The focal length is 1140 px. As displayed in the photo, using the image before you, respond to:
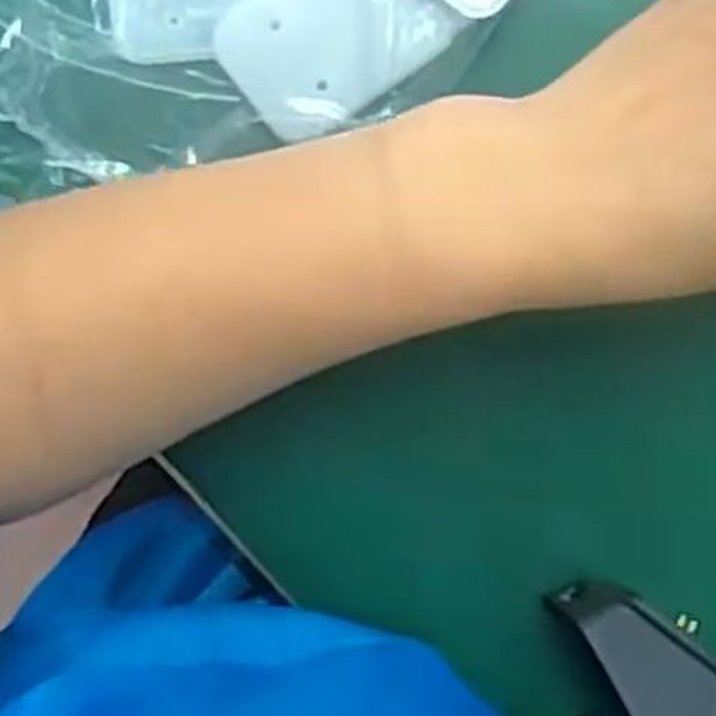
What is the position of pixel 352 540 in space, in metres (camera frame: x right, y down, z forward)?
(-0.002, 0.051, 0.333)

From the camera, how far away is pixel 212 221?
0.259 m

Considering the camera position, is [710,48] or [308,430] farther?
[308,430]

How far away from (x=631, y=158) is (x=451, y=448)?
119 mm

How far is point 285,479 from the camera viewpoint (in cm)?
33.1

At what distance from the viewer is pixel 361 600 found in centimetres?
33.3

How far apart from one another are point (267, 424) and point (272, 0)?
11.9 cm

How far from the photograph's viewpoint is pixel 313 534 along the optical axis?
333 millimetres

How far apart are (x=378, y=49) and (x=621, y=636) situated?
6.30 inches

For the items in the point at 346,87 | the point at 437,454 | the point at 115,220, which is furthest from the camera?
the point at 437,454

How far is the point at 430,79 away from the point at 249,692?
0.519ft

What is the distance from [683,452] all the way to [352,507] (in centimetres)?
9.6

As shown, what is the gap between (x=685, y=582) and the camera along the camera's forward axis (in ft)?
1.086

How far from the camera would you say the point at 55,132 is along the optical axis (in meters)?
0.310

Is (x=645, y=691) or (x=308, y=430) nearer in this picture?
(x=645, y=691)

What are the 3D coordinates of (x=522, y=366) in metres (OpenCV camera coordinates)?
(0.047, 0.002, 0.329)

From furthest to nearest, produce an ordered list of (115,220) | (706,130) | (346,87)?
(346,87) → (115,220) → (706,130)

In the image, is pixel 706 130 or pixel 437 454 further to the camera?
pixel 437 454

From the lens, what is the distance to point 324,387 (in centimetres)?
33.0

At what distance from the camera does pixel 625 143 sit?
0.239 m

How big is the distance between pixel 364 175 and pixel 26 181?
0.390 feet

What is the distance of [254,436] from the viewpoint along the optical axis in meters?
0.328

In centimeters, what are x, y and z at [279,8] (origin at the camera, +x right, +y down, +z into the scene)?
(-2.1, -9.6, 30.2)
